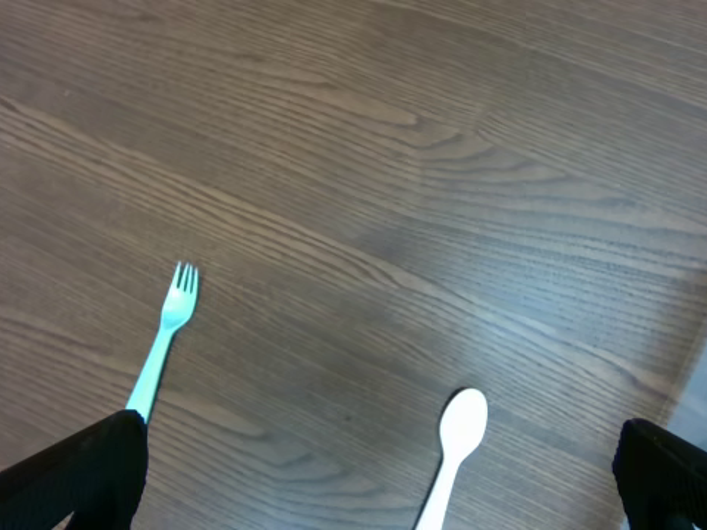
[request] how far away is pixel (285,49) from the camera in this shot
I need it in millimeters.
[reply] 419 mm
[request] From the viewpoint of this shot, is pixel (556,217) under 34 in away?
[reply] yes
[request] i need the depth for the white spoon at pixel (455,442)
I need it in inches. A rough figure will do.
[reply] 14 in
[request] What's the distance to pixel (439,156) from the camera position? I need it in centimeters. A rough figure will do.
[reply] 39 cm
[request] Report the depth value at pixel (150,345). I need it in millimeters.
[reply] 407 mm
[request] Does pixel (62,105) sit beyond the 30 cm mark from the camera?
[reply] yes
